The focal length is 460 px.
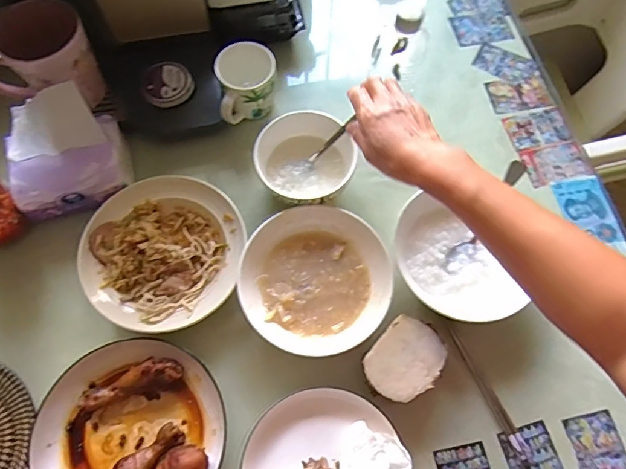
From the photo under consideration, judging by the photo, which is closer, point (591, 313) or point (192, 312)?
point (591, 313)

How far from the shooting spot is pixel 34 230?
621 millimetres

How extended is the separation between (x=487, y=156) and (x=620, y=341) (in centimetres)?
38.6

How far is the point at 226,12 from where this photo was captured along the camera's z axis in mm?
674

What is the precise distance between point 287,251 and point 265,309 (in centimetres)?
7.9

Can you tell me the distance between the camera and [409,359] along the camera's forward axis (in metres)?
0.515

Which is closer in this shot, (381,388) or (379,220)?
(381,388)

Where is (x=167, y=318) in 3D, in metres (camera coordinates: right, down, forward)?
(-0.170, 0.098, 0.537)

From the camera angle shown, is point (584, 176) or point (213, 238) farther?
point (584, 176)

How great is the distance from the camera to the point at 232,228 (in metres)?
0.579

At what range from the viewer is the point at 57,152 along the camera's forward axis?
568mm

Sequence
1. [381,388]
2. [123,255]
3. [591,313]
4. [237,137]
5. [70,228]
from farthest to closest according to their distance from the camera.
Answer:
[237,137]
[70,228]
[123,255]
[381,388]
[591,313]

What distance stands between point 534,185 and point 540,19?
63.6 centimetres

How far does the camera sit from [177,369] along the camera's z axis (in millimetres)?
521

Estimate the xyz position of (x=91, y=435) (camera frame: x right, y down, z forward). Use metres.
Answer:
(-0.246, 0.223, 0.511)

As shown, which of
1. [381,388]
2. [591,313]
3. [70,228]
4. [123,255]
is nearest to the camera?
[591,313]

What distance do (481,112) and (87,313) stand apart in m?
0.620

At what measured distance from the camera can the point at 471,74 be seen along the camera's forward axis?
73.2 cm

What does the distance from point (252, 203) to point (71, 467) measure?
14.61 inches

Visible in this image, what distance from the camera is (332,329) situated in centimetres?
54.7

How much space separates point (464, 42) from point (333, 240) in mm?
428

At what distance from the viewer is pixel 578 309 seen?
35.6cm

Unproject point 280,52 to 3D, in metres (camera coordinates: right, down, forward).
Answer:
(-0.054, -0.299, 0.754)
